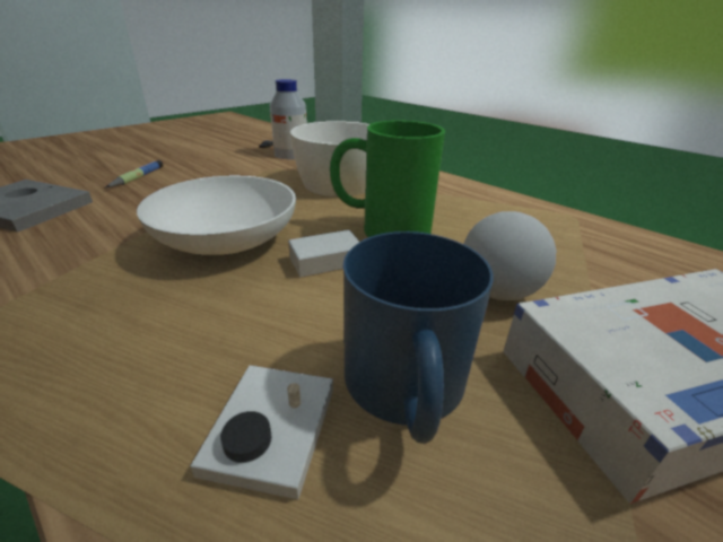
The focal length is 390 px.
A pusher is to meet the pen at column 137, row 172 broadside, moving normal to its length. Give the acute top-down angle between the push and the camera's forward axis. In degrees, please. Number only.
76
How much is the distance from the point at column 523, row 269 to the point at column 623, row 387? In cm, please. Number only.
9.6
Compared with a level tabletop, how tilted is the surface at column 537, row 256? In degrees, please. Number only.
62
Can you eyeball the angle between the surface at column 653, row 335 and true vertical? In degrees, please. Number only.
90
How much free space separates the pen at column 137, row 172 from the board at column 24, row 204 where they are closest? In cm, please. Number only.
2.7
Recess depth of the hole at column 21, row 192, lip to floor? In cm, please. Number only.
0.7
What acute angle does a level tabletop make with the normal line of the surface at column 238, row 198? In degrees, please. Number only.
44
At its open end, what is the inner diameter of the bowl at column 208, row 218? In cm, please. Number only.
12.6
